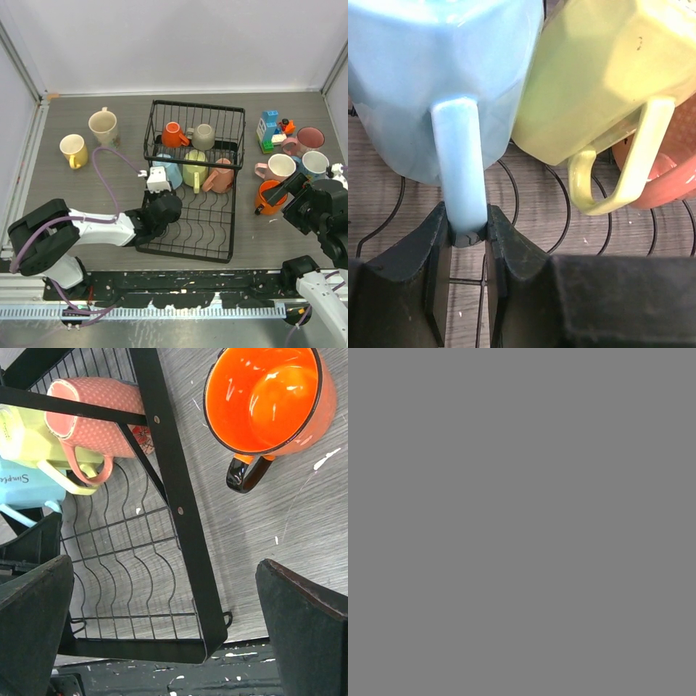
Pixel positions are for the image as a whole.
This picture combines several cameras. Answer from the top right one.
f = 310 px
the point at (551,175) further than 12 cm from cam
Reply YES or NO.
YES.
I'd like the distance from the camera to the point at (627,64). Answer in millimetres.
134 mm.
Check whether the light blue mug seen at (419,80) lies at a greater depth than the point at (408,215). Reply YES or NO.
NO.
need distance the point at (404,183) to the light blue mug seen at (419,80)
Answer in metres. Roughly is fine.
0.12 m.
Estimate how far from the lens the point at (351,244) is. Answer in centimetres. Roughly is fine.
17 cm.
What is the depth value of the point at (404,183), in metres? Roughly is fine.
0.20 m.
